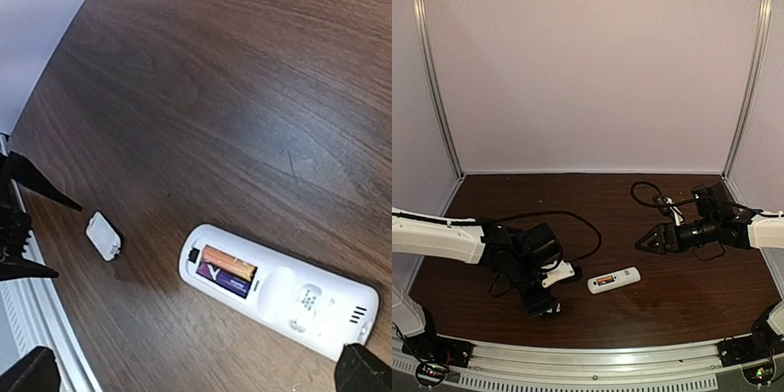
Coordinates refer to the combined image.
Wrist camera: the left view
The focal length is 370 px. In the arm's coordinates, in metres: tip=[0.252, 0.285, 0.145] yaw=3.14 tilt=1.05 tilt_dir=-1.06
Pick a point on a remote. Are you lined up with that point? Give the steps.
Remote: pixel (280, 290)
Where the gripper would land if lowered vertically: (352, 343)
Offset right in the picture ~ -0.033 m
Offset up in the picture ~ 0.035 m
Picture right, in the arm's axes = (cos(yaw), sin(yaw)) = (cos(3.14), sin(3.14)) = (-1.000, 0.002)
Picture up, in the arm's axes = (-sin(yaw), cos(yaw)) = (-0.002, -1.000)
Move = offset right * picture right + offset up * picture up = -0.033 * (-1.000, 0.002) + 0.035 * (-0.002, -1.000) = (0.033, -0.035) m
Target = tip + move = (0.252, 0.285) + (0.033, -0.035) = (0.285, 0.250) m
Distance to move = sqrt(0.033**2 + (-0.035)**2) = 0.048 m
Lined up (within 0.02 m)? 0.048 >= 0.02, so no
